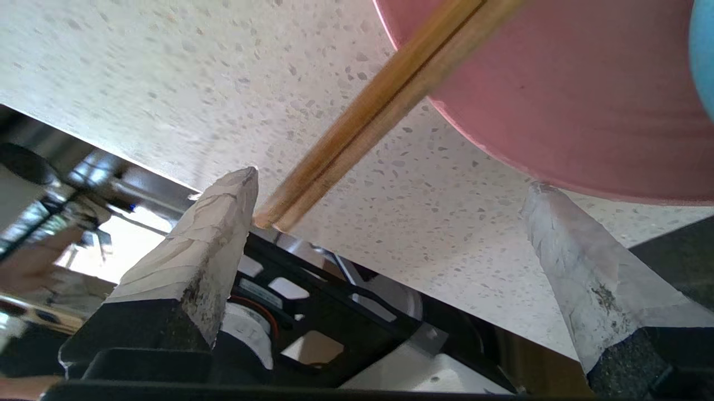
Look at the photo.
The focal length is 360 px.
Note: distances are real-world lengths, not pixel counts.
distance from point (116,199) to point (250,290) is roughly 139.9 cm
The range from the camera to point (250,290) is 28.2 cm.
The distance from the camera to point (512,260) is 21.3 cm.
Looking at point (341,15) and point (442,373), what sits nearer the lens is point (341,15).
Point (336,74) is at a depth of 13.9 cm.
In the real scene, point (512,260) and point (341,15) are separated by 16.5 cm, point to point.
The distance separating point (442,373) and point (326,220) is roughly 29.0 cm.
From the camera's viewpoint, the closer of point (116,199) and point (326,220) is point (326,220).
